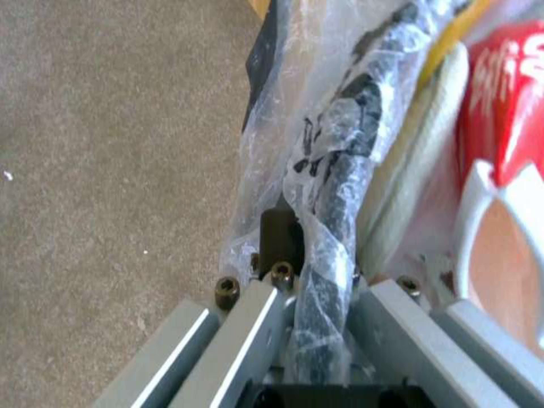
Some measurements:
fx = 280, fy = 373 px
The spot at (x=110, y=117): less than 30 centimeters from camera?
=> No
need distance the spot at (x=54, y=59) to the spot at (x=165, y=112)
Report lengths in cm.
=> ~19.0 centimeters
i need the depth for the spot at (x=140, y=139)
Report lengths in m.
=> Its depth is about 0.420 meters.
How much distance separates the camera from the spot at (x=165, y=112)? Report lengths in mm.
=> About 438 millimeters.
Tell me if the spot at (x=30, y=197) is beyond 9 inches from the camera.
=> Yes
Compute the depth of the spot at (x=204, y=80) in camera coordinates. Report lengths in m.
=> It's roughly 0.463 meters from the lens.
